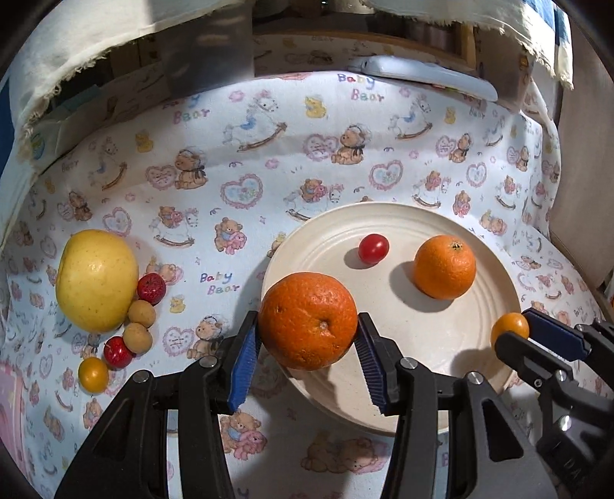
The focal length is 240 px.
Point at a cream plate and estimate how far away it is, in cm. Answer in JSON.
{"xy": [446, 335], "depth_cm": 13.8}
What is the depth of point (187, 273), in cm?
19.8
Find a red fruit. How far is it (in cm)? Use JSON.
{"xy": [152, 286], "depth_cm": 16.5}
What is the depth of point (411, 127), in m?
0.17
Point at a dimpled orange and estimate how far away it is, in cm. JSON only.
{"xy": [307, 318], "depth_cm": 9.7}
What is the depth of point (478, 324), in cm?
13.9
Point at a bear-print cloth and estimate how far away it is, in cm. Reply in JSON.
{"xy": [235, 165], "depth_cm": 17.0}
